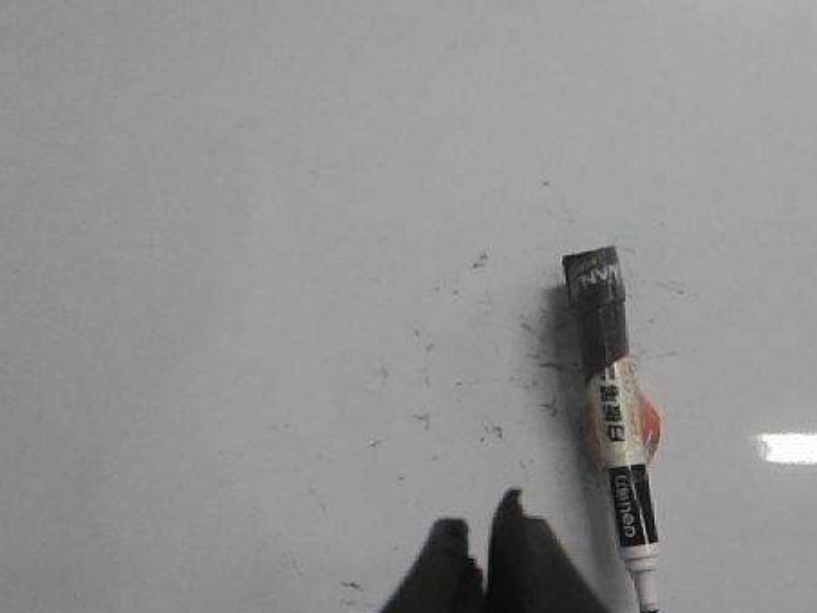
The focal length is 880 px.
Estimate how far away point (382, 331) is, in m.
0.371
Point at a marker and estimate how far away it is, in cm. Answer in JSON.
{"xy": [620, 414], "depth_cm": 31.4}
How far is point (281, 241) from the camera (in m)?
0.381
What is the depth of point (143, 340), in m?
0.379
